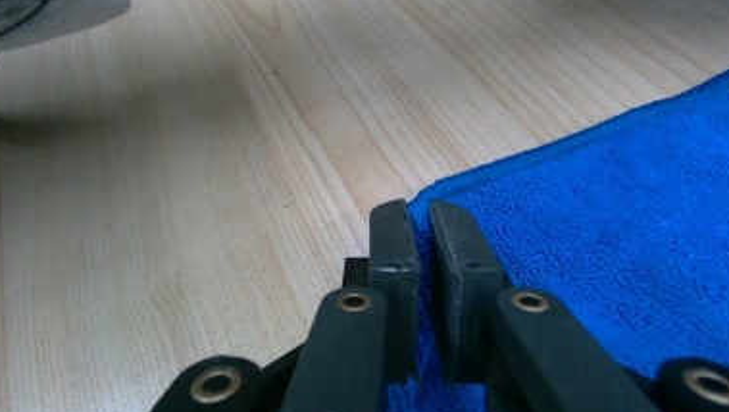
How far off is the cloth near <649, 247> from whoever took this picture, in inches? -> 3.8 in
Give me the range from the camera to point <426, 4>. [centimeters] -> 18.8 cm
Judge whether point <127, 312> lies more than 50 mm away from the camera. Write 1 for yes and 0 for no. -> 1
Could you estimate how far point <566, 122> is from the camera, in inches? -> 5.8 in
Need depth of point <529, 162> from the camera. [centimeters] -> 12.9 cm
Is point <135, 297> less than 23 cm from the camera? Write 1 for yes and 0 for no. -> 1
